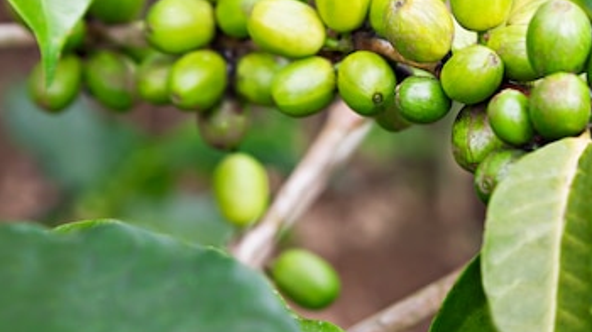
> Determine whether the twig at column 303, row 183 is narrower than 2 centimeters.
yes
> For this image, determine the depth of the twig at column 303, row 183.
Its depth is about 32.7 centimeters.
